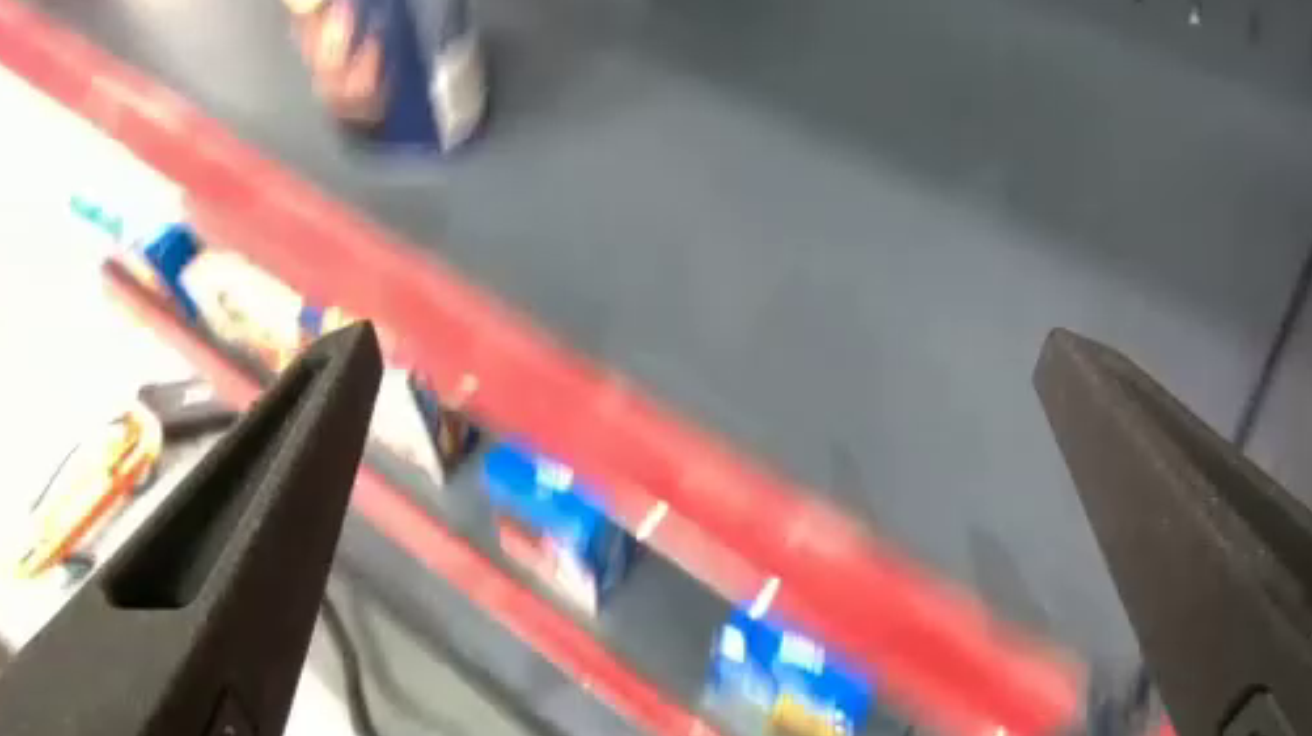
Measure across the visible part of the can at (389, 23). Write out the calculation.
Actual size ≈ 6.5 cm
Edge pixels: (297, 39), (467, 10)
Apparent size = √((467 − 297)² + (39 − 10)²) = 172 px
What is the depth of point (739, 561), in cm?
29.3
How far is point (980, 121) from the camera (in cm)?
36.7
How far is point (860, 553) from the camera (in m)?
0.263
